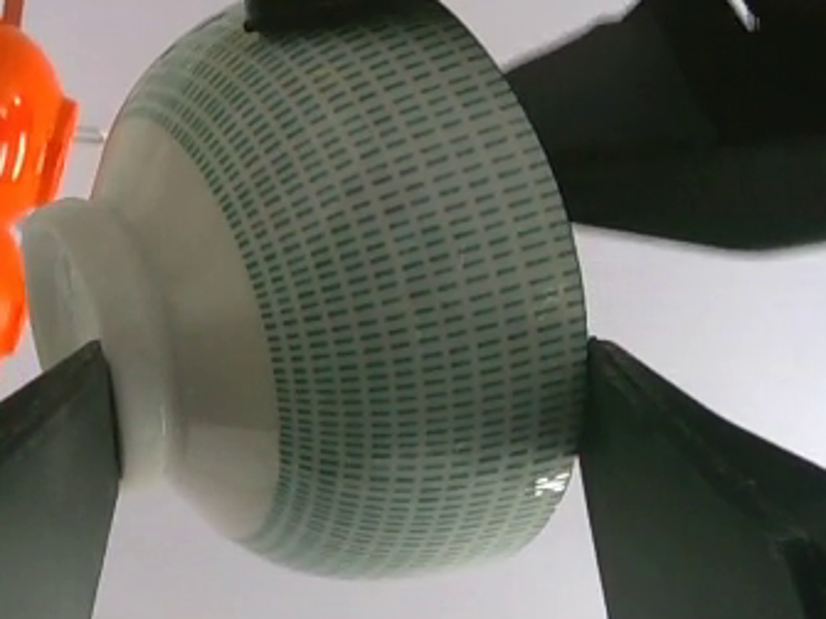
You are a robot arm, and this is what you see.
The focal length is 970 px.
Q: So how far away from us is the pale grey-green bowl in this picture (cm)? Just the number.
A: 13.0
Q: I'd like to know the width of the pale grey-green bowl. (Unit: cm) Just the number.
A: 8.6
